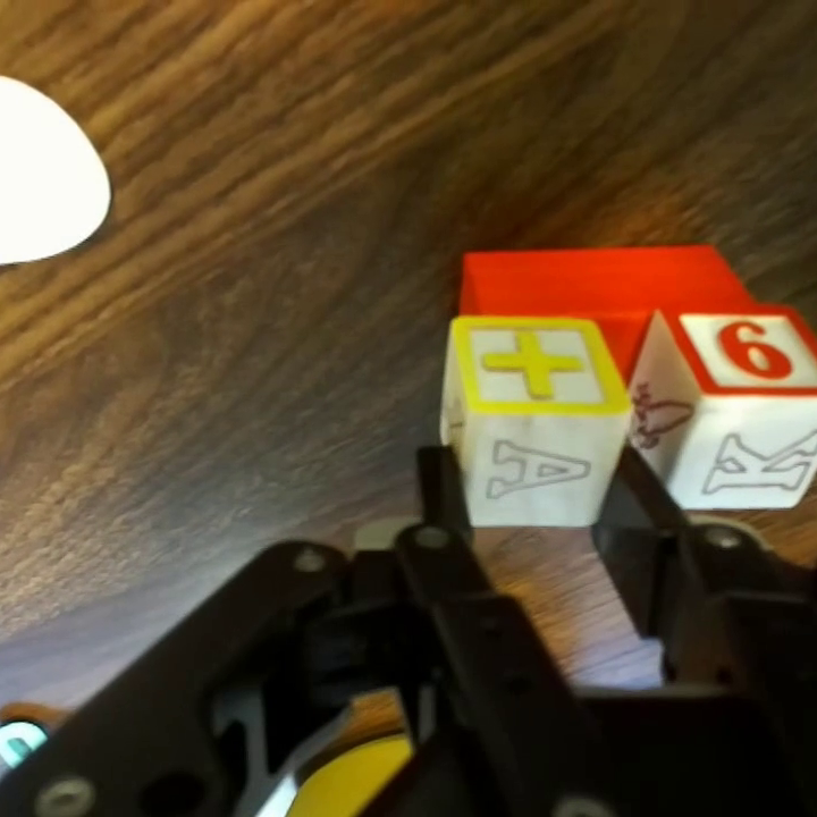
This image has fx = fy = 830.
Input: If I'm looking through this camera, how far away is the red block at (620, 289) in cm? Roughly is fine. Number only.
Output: 18
